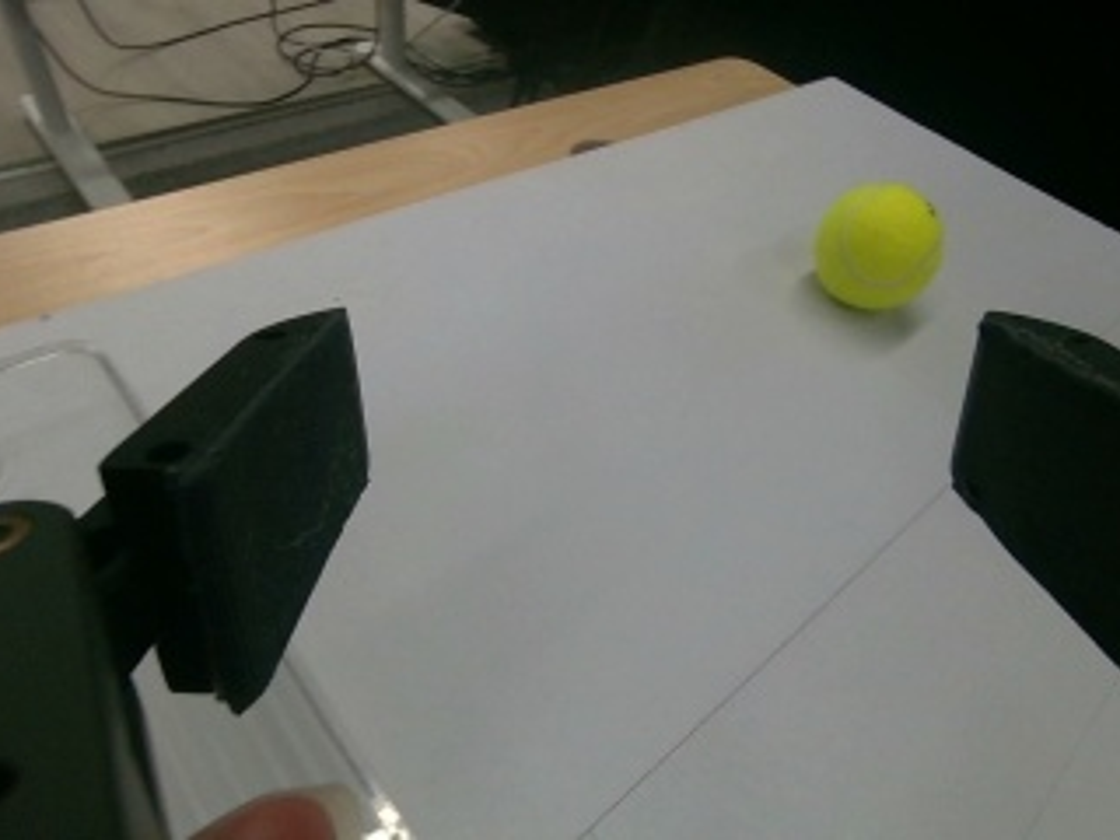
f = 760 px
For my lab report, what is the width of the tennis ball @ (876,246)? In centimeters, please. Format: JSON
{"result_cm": 6.0}
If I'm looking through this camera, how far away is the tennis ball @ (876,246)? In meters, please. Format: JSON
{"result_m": 0.378}
